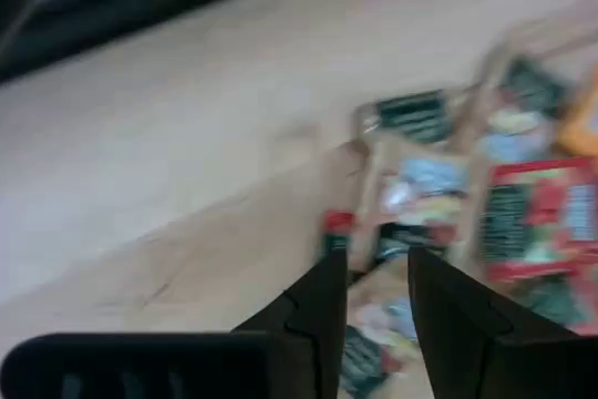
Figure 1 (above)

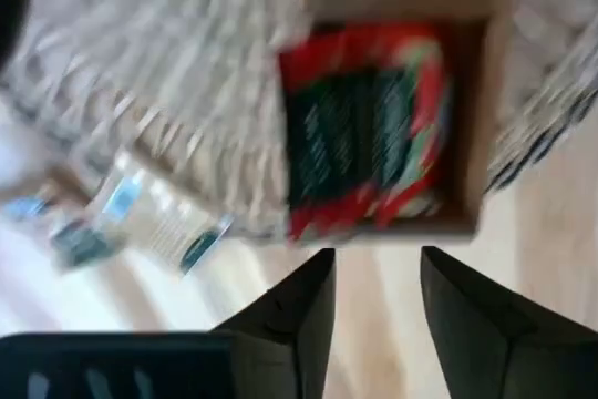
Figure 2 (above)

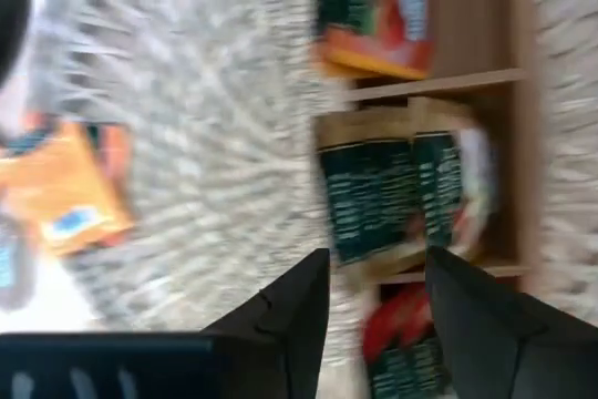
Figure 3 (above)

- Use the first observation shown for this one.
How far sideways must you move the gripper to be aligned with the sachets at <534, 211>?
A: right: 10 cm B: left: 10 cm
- A
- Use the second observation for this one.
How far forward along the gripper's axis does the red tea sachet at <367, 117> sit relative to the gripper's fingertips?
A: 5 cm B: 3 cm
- B
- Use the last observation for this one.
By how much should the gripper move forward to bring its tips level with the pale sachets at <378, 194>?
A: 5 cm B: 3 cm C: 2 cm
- B
